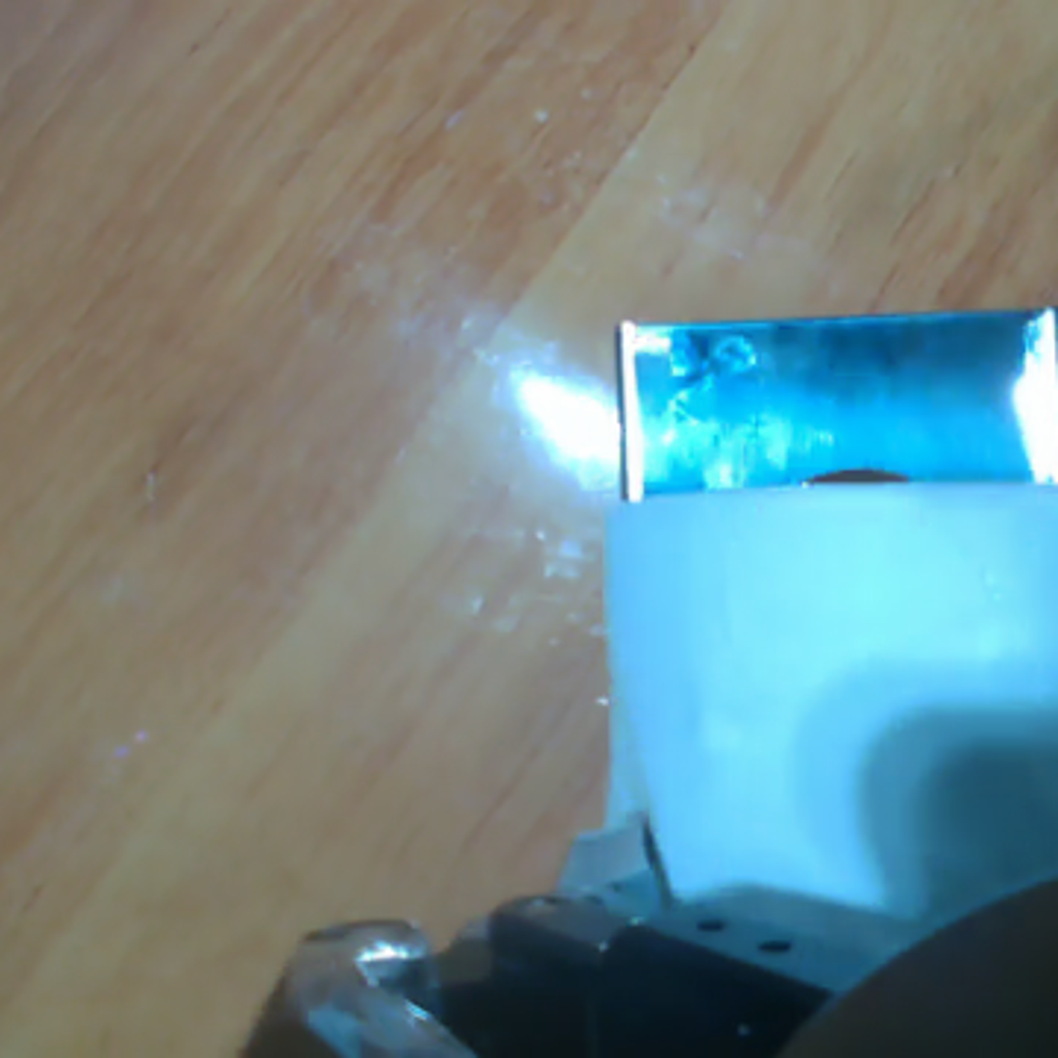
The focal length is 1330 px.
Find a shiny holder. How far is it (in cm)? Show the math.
Position in the image: (853, 398)
Edge pixels: (858, 318), (863, 465)
Apparent size = √((863 − 858)² + (465 − 318)²) = 147 px
Real size ≈ 3.2 cm
Depth = focal length × real size / apparent size = 1330 × 3.2 / 147 = 29.0 cm
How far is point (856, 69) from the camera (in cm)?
29.6
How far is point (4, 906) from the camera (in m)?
0.30
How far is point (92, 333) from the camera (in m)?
0.30
